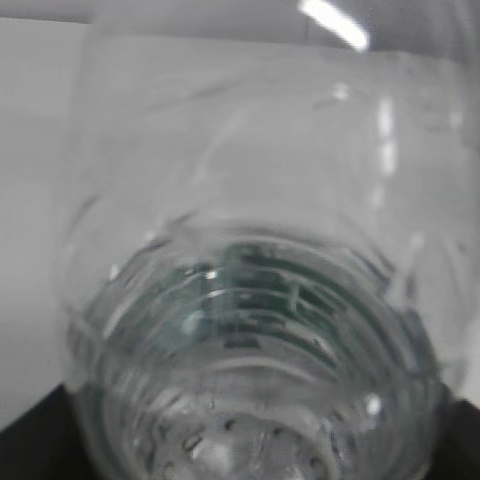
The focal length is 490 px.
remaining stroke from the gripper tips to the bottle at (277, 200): 16.9 centimeters
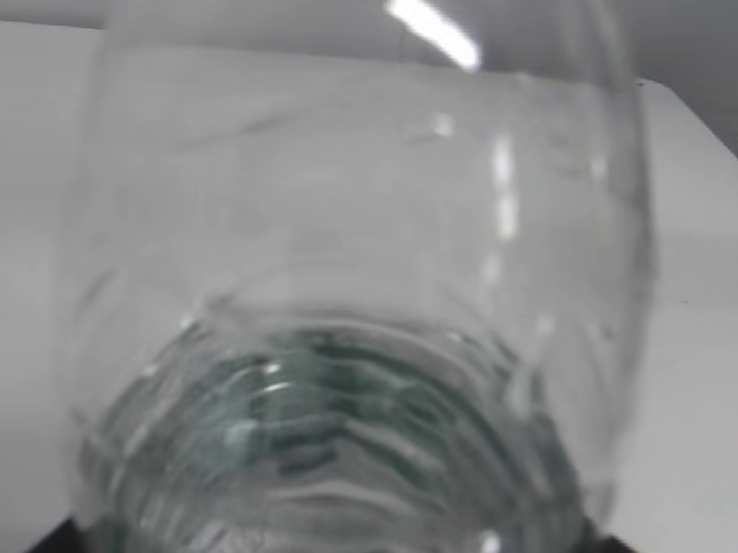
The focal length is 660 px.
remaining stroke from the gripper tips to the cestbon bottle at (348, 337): 11.2 centimeters
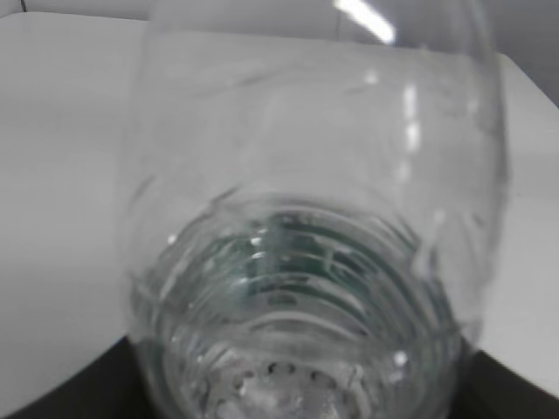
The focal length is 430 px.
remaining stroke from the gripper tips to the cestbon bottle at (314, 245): 8.2 centimeters
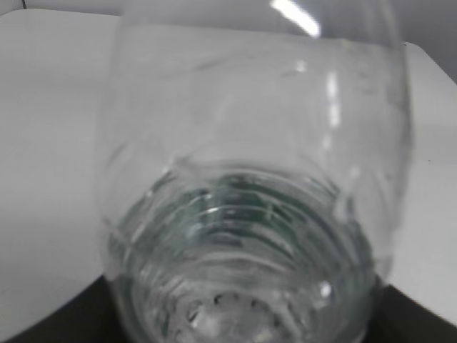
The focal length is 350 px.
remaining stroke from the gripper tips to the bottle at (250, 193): 8.8 centimeters
